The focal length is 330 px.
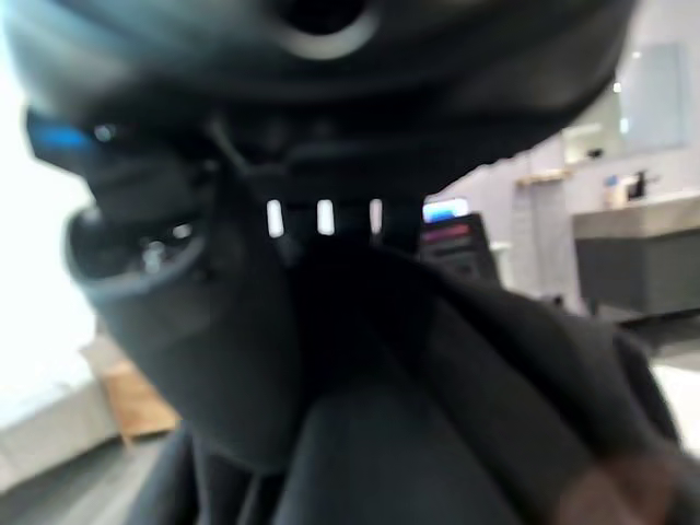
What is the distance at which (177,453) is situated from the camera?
0.323 feet

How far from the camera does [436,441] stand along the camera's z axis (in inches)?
2.50

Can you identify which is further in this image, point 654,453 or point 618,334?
point 618,334

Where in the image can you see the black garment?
(438, 405)

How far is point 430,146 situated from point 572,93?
2.7 cm

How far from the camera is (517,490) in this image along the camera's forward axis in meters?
0.069

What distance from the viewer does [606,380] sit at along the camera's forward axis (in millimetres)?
79

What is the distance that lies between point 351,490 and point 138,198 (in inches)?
2.75

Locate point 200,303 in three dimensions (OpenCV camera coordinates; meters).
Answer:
(-0.028, 0.006, 0.061)

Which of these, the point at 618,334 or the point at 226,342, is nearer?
the point at 226,342

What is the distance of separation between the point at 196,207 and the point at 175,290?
0.016m

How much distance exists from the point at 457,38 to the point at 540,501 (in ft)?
0.302

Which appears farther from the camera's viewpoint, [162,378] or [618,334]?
[618,334]

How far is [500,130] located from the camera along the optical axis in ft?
0.209

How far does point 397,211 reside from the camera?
145 mm

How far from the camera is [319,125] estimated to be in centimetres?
6.1

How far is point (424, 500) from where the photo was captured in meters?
0.062

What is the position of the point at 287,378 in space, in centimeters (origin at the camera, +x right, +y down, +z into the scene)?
(-1.4, 2.4, 7.4)
